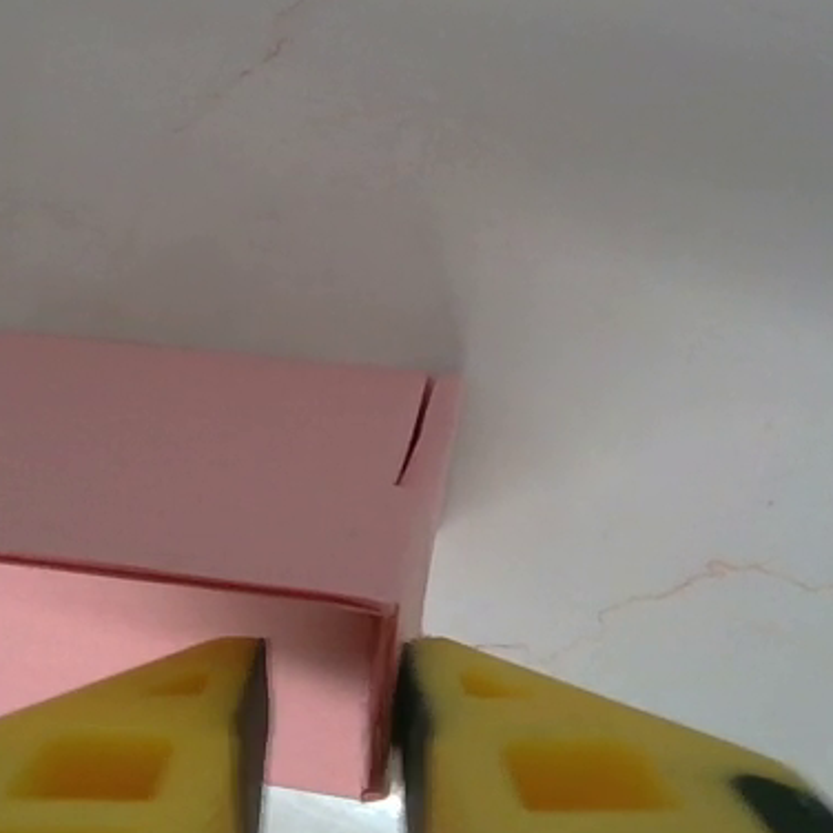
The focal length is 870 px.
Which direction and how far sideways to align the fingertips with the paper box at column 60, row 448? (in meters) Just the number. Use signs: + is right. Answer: -0.043
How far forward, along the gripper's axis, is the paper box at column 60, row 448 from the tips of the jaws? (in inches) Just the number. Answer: 1.9
